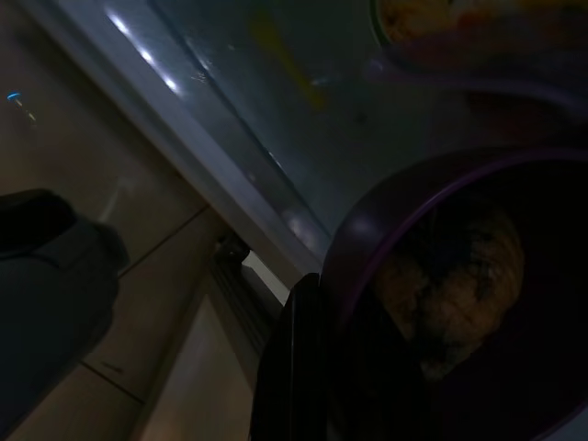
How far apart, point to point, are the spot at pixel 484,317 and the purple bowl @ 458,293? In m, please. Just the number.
0.012
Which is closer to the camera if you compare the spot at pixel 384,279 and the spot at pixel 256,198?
spot at pixel 384,279
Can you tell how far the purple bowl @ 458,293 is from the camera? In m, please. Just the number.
0.126
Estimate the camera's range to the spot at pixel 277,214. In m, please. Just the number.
0.236
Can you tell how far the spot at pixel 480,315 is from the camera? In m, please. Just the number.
0.126
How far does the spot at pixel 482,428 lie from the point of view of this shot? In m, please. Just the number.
0.122
